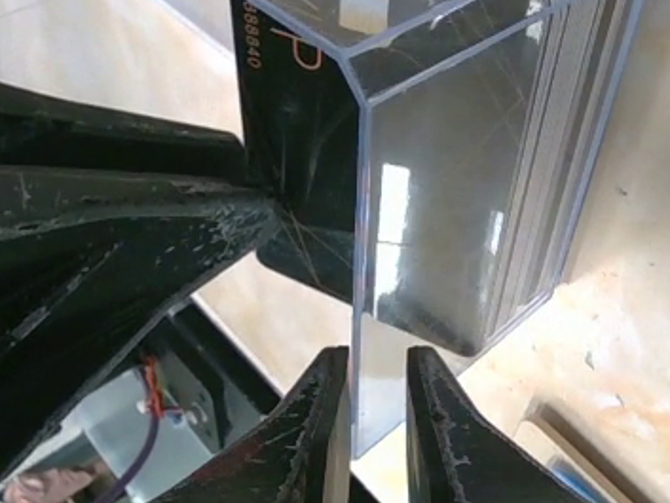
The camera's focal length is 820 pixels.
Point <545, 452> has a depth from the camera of 217 mm.
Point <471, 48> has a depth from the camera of 112 mm.
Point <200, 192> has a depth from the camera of 147 mm.
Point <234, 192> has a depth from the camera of 151 mm.
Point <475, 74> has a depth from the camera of 115 mm.
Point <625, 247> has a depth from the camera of 161 mm.
